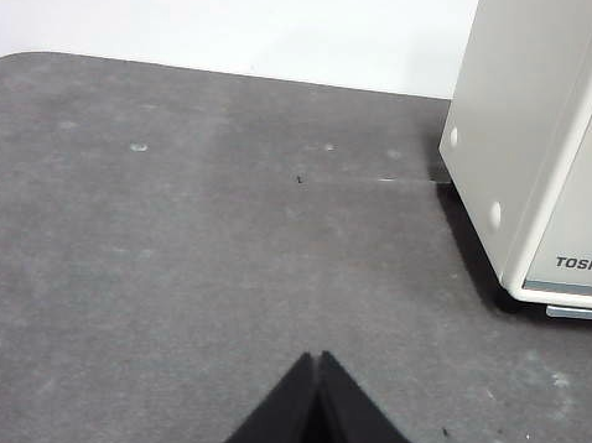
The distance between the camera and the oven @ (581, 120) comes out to 10.4 inches.
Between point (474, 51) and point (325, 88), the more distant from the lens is point (325, 88).
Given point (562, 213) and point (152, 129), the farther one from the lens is point (152, 129).
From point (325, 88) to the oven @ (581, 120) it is 18.6 inches.
